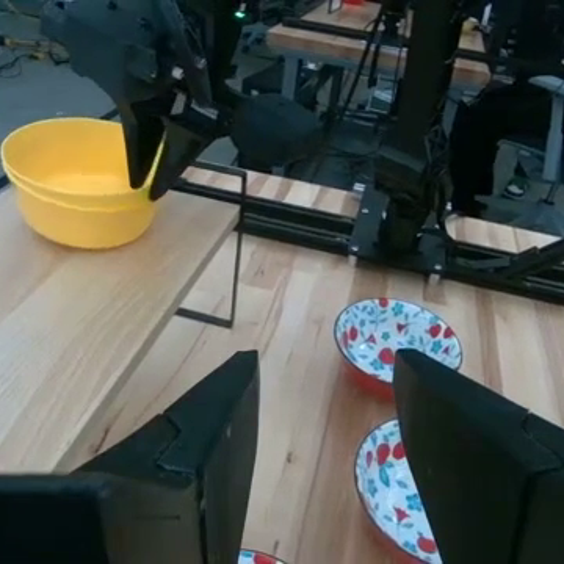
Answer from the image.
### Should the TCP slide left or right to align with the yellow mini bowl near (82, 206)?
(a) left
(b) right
(a)

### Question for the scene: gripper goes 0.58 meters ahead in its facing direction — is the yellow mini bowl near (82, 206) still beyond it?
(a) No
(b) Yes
(a)

